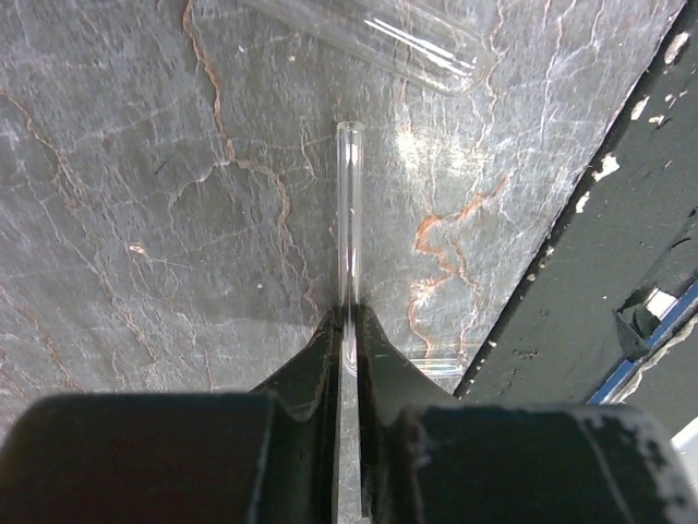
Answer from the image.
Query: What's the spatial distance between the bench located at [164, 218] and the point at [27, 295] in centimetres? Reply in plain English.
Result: The bench located at [164, 218] and the point at [27, 295] sit about 5.7 cm from each other.
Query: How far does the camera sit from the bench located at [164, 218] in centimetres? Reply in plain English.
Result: Relative to the camera, the bench located at [164, 218] sits at a depth of 12.4 cm.
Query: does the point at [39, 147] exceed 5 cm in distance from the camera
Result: yes
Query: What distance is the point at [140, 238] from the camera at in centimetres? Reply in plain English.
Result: The range from the camera to the point at [140, 238] is 12.7 cm.
